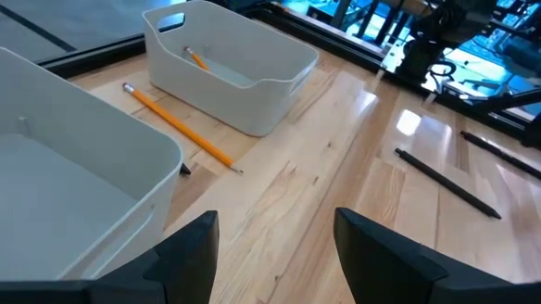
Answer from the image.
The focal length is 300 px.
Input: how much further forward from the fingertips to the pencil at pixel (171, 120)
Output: Approx. 24.2 cm.
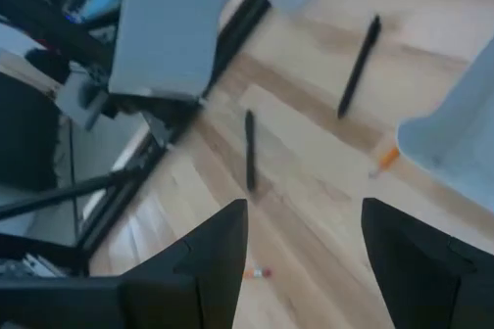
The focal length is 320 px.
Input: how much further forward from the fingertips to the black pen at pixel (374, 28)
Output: Approx. 33.0 cm.
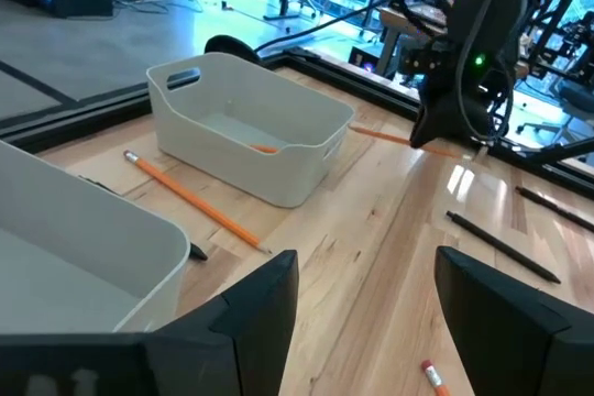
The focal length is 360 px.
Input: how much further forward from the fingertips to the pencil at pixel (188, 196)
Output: Approx. 22.3 cm.
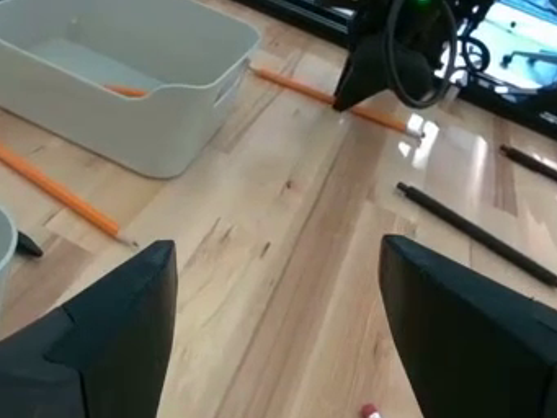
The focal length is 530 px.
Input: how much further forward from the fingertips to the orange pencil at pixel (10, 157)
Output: Approx. 22.6 cm.
